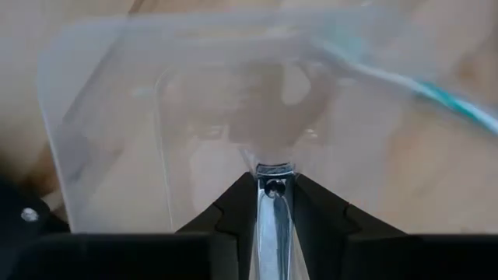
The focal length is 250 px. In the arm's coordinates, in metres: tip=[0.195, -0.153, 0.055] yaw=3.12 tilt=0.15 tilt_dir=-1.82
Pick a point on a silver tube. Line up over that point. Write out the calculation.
Silver tube: at (272, 222)
Spot straight below the gripper: (274, 186)
Gap right in the picture: about -0.001 m
Gap up in the picture: about -0.014 m
Picture right, in the arm's axes = (cos(yaw), sin(yaw)) = (cos(3.12), sin(3.12)) = (-1.000, 0.022)
Picture up, in the arm's axes = (-sin(yaw), cos(yaw)) = (-0.022, -1.000)
Move = gap right * picture right + gap up * picture up = -0.001 * (-1.000, 0.022) + (-0.014) * (-0.022, -1.000) = (0.001, 0.014) m
Goal = tip + move = (0.195, -0.153) + (0.001, 0.014) = (0.196, -0.139) m
Length of the move = sqrt(0.001^2 + 0.014^2) = 0.014 m
Lined up already (within 0.02 m)? 0.014 < 0.02, so yes
